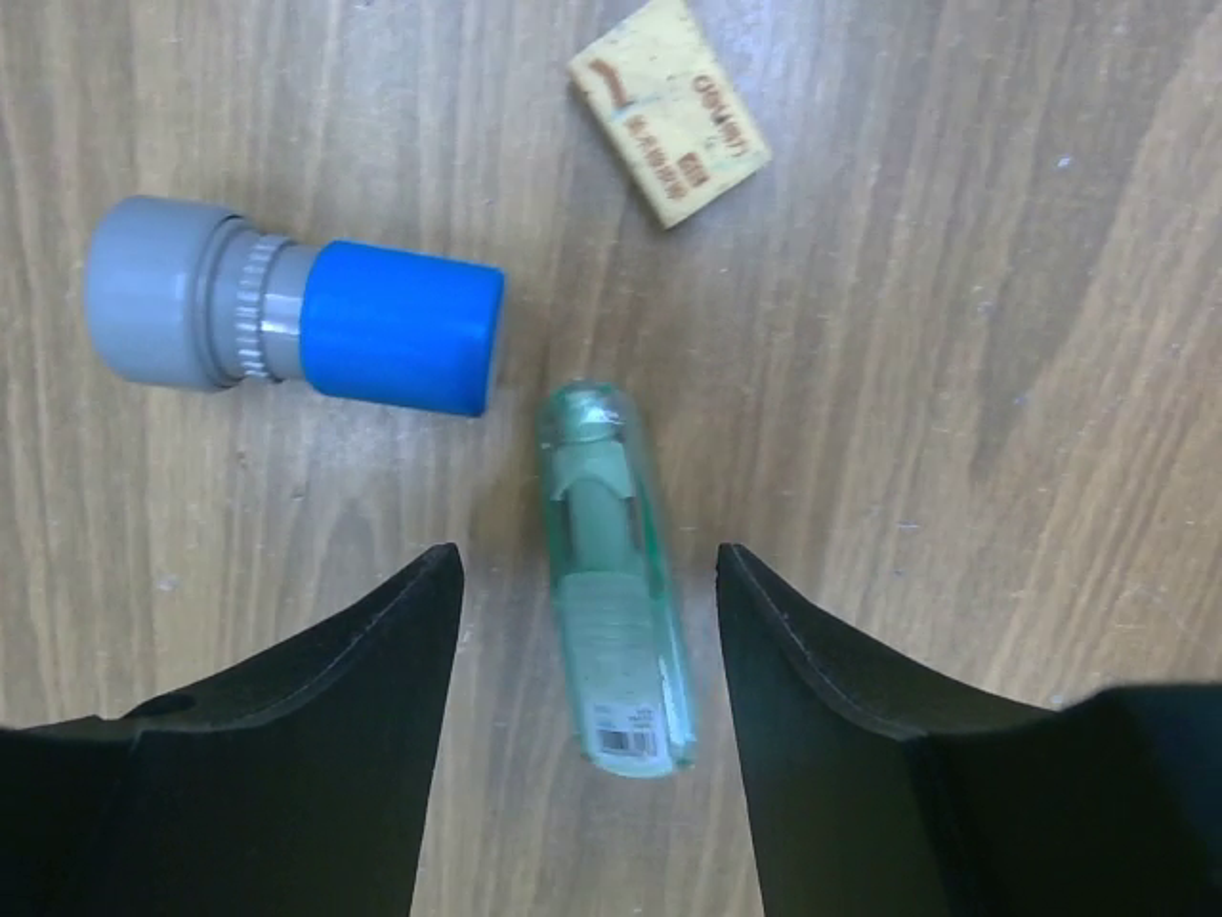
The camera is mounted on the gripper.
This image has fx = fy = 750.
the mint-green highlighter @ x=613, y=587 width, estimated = 2.4cm
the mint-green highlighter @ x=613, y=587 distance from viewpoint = 14.8cm
